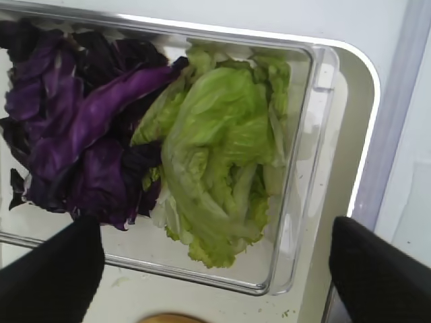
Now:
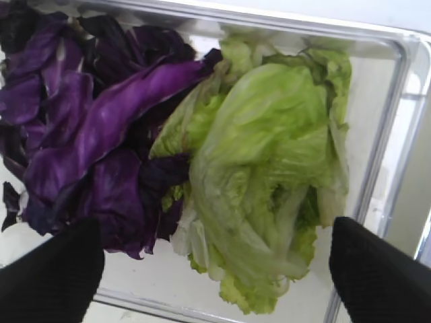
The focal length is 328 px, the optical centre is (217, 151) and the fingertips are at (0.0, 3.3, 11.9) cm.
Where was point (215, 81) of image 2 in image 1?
[181, 82]
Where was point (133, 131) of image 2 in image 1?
[117, 124]
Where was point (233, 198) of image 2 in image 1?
[196, 173]
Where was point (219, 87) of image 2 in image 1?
[183, 86]
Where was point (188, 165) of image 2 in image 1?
[160, 149]
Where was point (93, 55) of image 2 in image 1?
[84, 63]
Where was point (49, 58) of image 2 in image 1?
[48, 66]
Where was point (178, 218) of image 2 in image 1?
[156, 196]
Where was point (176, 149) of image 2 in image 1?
[152, 138]
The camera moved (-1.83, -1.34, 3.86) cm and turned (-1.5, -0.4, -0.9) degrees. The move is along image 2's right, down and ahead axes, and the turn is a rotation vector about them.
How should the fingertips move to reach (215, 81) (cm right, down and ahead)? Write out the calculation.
Match in image 1: (181, 82)
Lens distortion: small
With the camera's turn undone = (181, 82) rotated by (1.5, 0.4, 0.9) degrees = (184, 72)
Shift in x = 184 - 215 = -31 px
Pixels from centre = 184 - 217 = -33 px
Depth = (focal length × move right - pixels from centre × move ahead) / shift = (328 × (-1.83) - (-33) × 3.86) / (-31) = (-600.24 - (-127.38)) / (-31) = -472.86 / (-31) = 15.3 cm
Right of the camera = (x - centre x) × depth / focal length = (215 - 217) × 15.3 / 328 = -0.1 cm
Down from the camera = (y - centre y) × depth / focal length = (81 - 151) × 15.3 / 328 = -3.3 cm
From the fingertips = (right, down, depth) - fingertips = (-0.1, -3.3, 15.3) - (0.0, 3.3, 11.9) = (-0.1, -6.6, 3.4) cm
Would closing now pinch that exact spot? no
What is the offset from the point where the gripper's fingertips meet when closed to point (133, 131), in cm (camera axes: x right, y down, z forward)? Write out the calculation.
Match in image 1: (117, 124)
Lens distortion: small
With the camera's turn undone = (117, 124) rotated by (1.5, 0.4, 0.9) degrees = (120, 114)
Shift in y = 114 - 131 = -17 px
Pixels from centre = 114 - 151 = -37 px
Depth = (focal length × move down - pixels from centre × move ahead) / shift = (328 × (-1.34) - (-37) × 3.86) / (-17) = (-439.52 - (-142.82)) / (-17) = -296.7 / (-17) = 17.5 cm
Right of the camera = (x - centre x) × depth / focal length = (133 - 217) × 17.5 / 328 = -4.5 cm
Down from the camera = (y - centre y) × depth / focal length = (131 - 151) × 17.5 / 328 = -1.1 cm
From the fingertips = (right, down, depth) - fingertips = (-4.5, -1.1, 17.5) - (0.0, 3.3, 11.9) = (-4.5, -4.4, 5.6) cm
Would closing now pinch that exact spot? no
